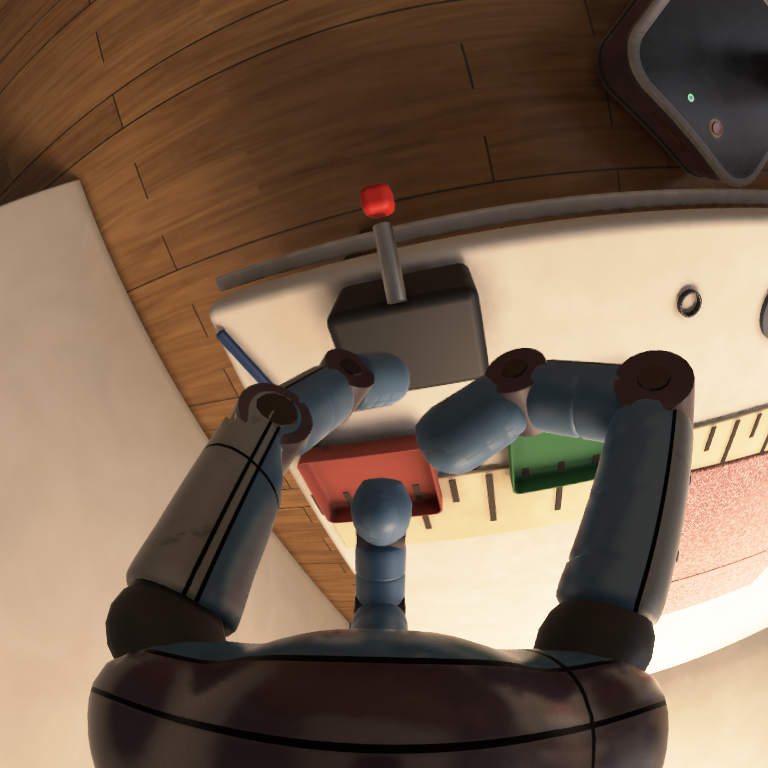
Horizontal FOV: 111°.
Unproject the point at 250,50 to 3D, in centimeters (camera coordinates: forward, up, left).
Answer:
(75.1, 88.5, 35.4)

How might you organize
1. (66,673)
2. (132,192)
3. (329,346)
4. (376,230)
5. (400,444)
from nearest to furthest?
(376,230), (329,346), (400,444), (66,673), (132,192)

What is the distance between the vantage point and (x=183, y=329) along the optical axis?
1.266 meters

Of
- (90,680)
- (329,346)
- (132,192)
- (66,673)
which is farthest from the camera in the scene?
(132,192)

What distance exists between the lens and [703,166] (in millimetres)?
648

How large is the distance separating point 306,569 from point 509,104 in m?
2.366

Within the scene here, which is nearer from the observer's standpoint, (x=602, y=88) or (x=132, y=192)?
(x=602, y=88)

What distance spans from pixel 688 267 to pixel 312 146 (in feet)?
3.045

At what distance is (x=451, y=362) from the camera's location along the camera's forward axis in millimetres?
337

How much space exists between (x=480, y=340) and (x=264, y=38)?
1.039 metres

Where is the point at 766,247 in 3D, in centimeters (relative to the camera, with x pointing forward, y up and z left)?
(29.7, 16.3, -45.6)

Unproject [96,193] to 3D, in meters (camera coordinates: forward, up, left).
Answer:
(0.980, 0.638, 0.963)

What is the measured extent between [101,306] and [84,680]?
3.794 ft

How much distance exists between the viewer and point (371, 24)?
0.709 metres

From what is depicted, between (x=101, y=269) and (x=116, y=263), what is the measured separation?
74 mm

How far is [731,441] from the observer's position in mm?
451

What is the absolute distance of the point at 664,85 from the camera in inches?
20.72

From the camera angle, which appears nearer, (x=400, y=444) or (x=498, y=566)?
(x=400, y=444)

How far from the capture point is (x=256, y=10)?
0.680 meters

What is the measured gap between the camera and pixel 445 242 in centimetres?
37.2

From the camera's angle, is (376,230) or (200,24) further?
(200,24)

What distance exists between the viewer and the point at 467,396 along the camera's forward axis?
9.2 centimetres

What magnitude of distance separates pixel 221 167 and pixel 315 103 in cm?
32.3
